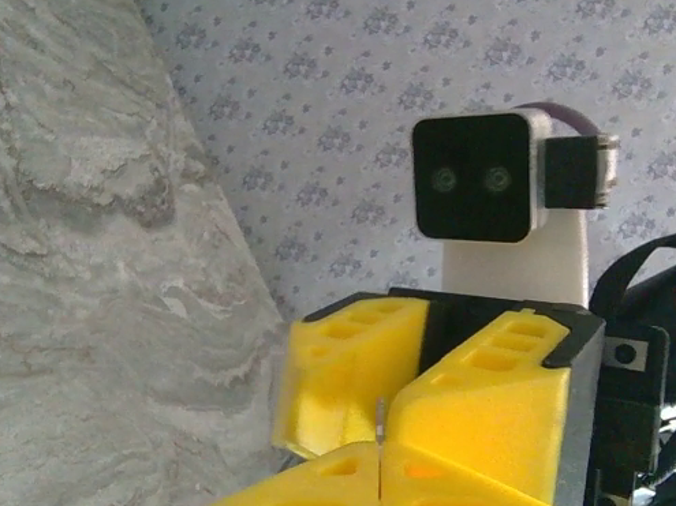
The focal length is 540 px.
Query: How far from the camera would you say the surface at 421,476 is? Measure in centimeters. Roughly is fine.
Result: The surface at 421,476 sits about 8 cm away.
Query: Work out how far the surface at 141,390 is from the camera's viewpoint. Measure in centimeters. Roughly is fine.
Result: Looks like 43 cm.
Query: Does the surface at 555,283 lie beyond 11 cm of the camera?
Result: yes
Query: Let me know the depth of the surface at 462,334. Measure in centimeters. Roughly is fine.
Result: Roughly 17 cm from the viewpoint.
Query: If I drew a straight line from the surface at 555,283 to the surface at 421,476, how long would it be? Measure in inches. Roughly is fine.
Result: It's about 5 in.
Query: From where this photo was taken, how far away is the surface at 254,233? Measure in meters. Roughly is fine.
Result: Depth: 0.82 m.
